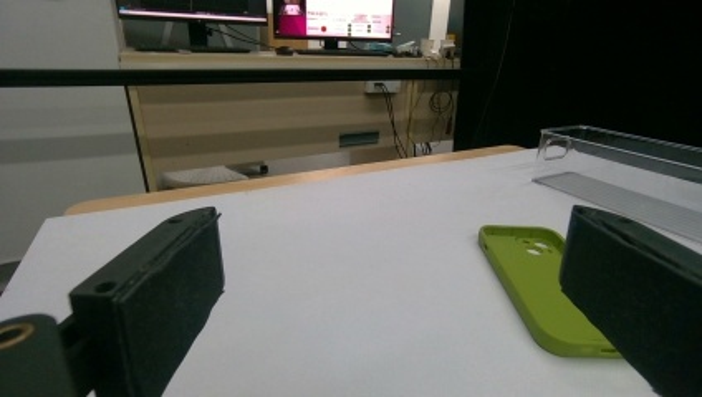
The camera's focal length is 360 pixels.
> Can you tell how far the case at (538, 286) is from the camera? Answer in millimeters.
279 millimeters
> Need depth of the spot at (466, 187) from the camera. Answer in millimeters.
485 millimeters
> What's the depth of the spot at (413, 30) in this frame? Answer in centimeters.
252.8 centimeters
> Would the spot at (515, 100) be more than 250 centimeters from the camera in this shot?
no
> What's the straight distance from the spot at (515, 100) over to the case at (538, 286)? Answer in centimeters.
130.4 centimeters
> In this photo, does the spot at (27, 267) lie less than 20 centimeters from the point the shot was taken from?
no
